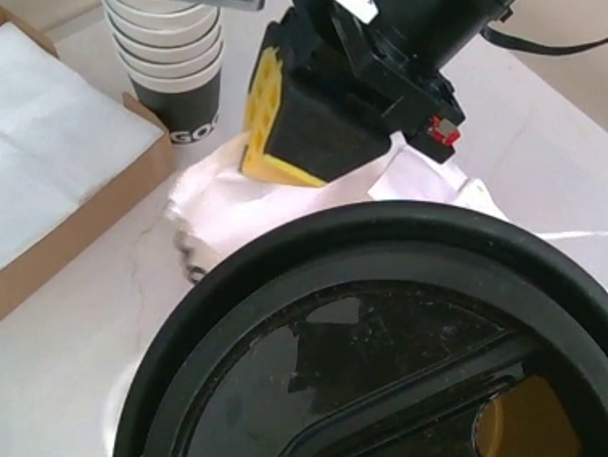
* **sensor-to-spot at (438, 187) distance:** 35.0 cm
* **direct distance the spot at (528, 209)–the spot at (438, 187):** 30.9 cm
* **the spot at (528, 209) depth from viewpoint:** 61.9 cm
